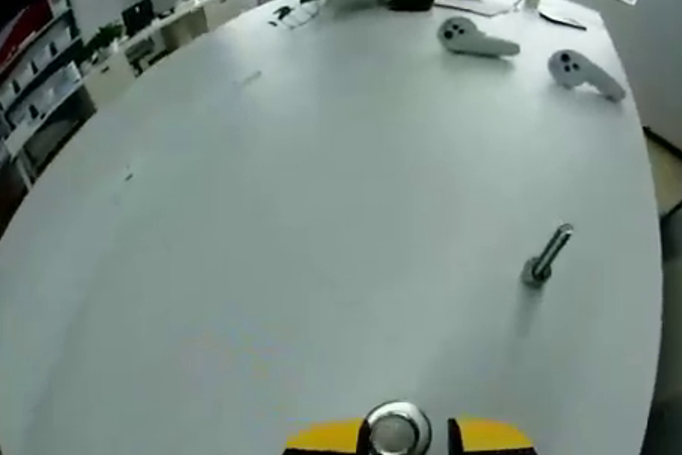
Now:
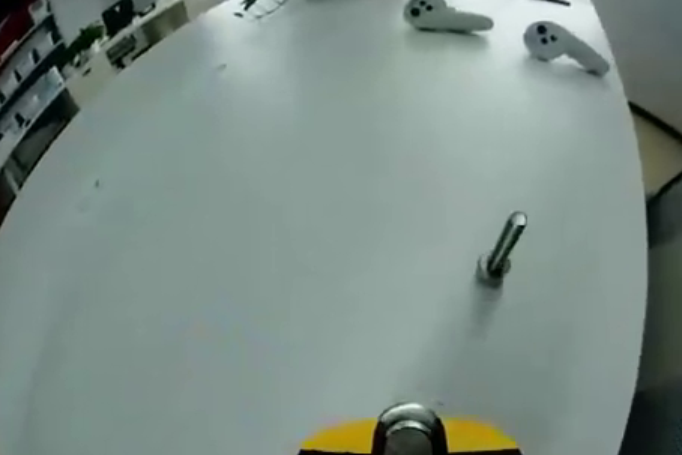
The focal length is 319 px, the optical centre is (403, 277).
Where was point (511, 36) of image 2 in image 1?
[534, 61]
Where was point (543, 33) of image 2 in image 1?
[566, 61]
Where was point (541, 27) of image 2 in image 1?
[564, 56]
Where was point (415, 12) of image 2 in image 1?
[448, 35]
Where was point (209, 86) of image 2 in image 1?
[241, 92]
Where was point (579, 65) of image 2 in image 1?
[598, 91]
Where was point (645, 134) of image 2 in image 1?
[657, 156]
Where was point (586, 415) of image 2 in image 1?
[609, 416]
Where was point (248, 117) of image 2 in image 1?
[284, 126]
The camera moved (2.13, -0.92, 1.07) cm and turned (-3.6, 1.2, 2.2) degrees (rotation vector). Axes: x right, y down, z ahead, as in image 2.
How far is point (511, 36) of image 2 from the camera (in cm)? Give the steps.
Match in image 1: (534, 61)
Lens distortion: too large to triangulate
Estimated depth ≈ 37.9 cm
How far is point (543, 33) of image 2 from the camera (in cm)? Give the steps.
Match in image 1: (566, 61)
Lens distortion: too large to triangulate
Estimated depth ≈ 31.4 cm
